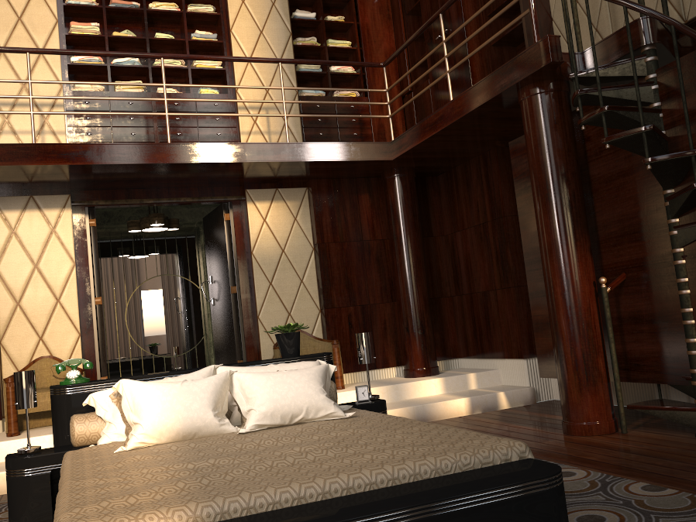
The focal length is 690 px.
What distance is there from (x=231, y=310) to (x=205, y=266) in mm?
1624

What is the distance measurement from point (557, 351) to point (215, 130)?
3.68 m

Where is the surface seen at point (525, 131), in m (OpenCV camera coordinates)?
(1.14, -0.84, 4.44)

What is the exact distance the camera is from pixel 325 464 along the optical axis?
2.19 metres

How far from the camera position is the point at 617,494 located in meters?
2.84

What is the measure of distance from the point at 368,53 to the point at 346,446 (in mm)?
5352

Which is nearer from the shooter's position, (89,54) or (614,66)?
(614,66)

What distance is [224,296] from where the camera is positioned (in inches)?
255

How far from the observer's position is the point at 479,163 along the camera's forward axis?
6198mm

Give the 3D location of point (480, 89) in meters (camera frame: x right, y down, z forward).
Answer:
(0.90, -1.17, 4.71)

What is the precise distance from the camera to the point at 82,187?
19.0 feet

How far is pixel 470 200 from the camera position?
637 cm

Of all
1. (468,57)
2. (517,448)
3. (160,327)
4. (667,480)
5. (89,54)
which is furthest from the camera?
(160,327)

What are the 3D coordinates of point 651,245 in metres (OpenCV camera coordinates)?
(1.77, -0.09, 4.03)

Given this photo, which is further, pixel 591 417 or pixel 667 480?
pixel 591 417

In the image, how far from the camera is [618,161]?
13.9ft

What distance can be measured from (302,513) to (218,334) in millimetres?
5024

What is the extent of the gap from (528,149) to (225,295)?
128 inches

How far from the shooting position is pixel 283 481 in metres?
2.02

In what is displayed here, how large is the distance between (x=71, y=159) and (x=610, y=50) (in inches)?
148

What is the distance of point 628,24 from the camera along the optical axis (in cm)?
363

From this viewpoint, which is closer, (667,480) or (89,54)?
(667,480)

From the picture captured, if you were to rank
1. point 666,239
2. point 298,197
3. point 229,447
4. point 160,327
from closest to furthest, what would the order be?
1. point 229,447
2. point 666,239
3. point 298,197
4. point 160,327
